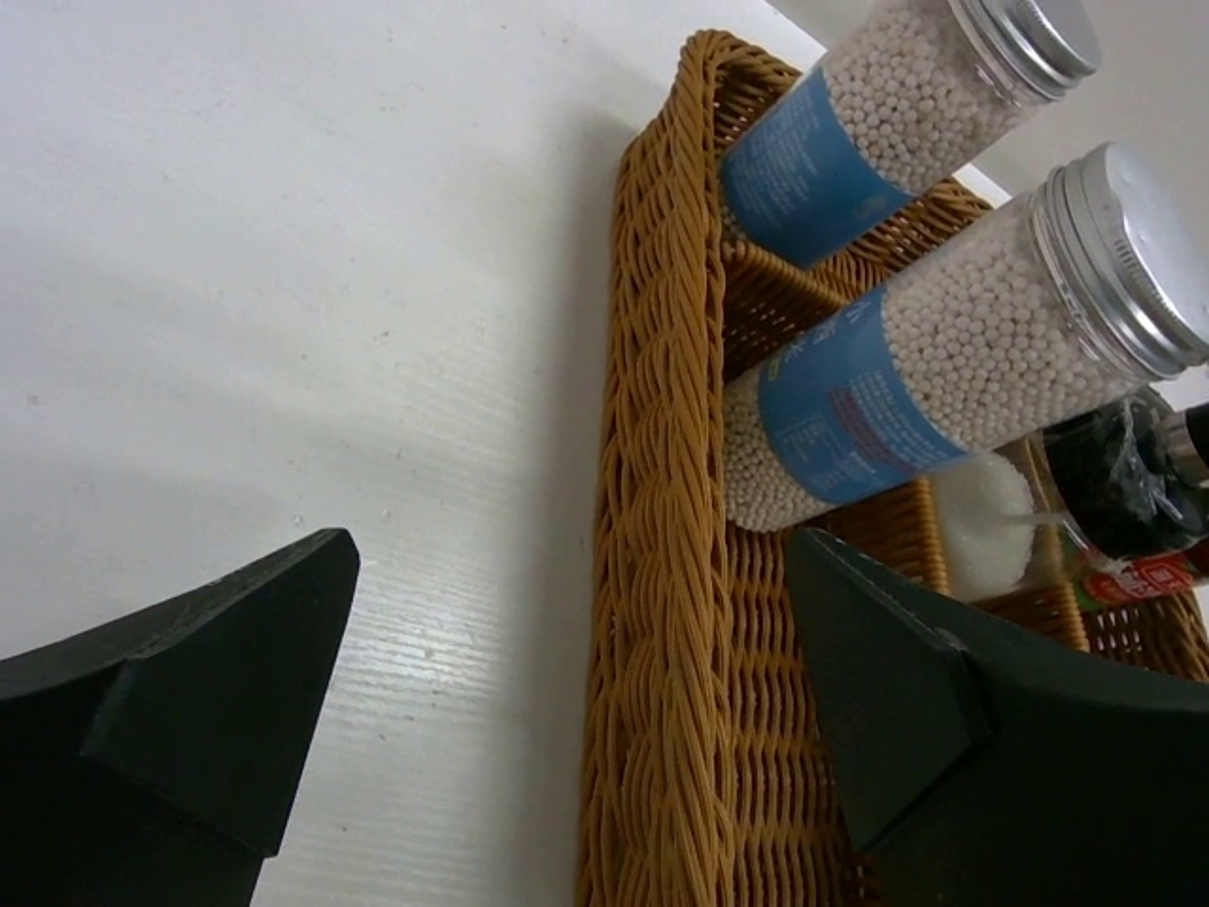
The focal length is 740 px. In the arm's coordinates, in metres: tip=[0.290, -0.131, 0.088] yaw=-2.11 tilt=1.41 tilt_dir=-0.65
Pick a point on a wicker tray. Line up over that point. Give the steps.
Wicker tray: at (711, 807)
Going straight down, the gripper lands at: (425, 633)
Gap right in the picture ≈ 0.047 m
Gap up in the picture ≈ -0.047 m
Picture right, in the arm's axes = (cos(yaw), sin(yaw)) = (cos(-2.11), sin(-2.11)) = (-0.513, -0.858)
Picture up, in the arm's axes = (-sin(yaw), cos(yaw)) = (0.858, -0.513)
Move = gap right * picture right + gap up * picture up = 0.047 * (-0.513, -0.858) + (-0.047) * (0.858, -0.513) = (-0.064, -0.016) m
Target = tip + move = (0.290, -0.131) + (-0.064, -0.016) = (0.226, -0.147) m
Length of the move = sqrt((-0.064)^2 + (-0.016)^2) = 0.066 m
Lined up already (within 0.02 m)? 0.066 >= 0.02, so no
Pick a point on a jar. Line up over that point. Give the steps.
Jar: at (926, 85)
Going straight down, the gripper lands at: (425, 633)
Gap right in the picture ≈ 0.087 m
Gap up in the picture ≈ 0.144 m
Picture right, in the arm's axes = (cos(yaw), sin(yaw)) = (cos(-2.11), sin(-2.11)) = (-0.513, -0.858)
Picture up, in the arm's axes = (-sin(yaw), cos(yaw)) = (0.858, -0.513)
Move = gap right * picture right + gap up * picture up = 0.087 * (-0.513, -0.858) + 0.144 * (0.858, -0.513) = (0.079, -0.149) m
Target = tip + move = (0.290, -0.131) + (0.079, -0.149) = (0.369, -0.280) m
Length of the move = sqrt(0.079^2 + (-0.149)^2) = 0.169 m
Lined up already (within 0.02 m)? 0.169 >= 0.02, so no
